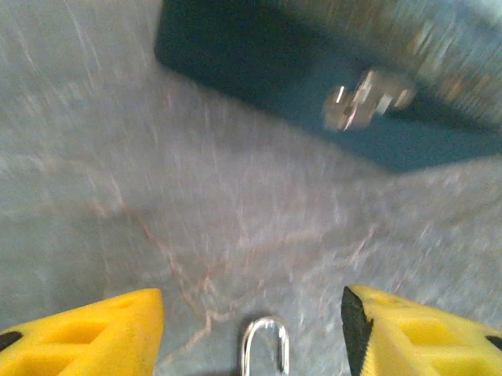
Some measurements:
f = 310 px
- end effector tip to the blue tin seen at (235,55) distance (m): 0.091
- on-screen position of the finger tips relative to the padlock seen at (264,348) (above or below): above
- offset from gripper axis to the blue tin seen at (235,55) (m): 0.007 to the left, 0.067 up
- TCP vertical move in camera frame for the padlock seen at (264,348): down
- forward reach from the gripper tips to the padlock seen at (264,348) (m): 0.032
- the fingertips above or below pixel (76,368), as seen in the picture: above
